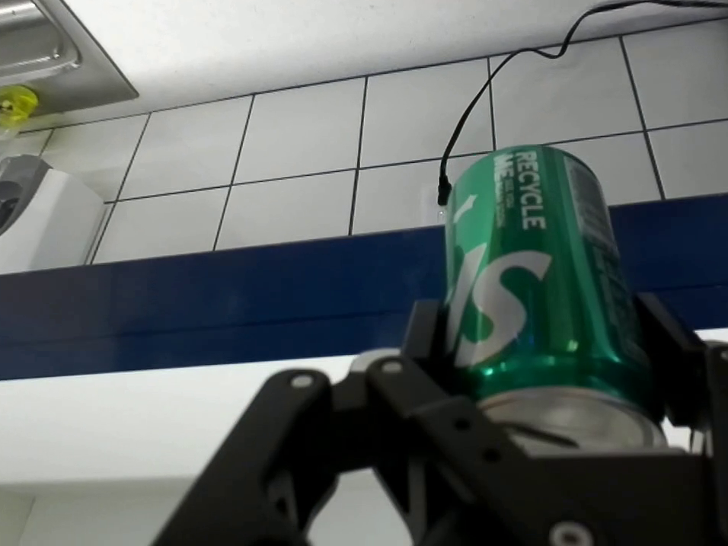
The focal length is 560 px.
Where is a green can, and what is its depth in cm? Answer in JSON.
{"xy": [544, 327], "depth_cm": 13.2}
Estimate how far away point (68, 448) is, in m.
0.428
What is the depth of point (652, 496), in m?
0.085
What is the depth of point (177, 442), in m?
0.409
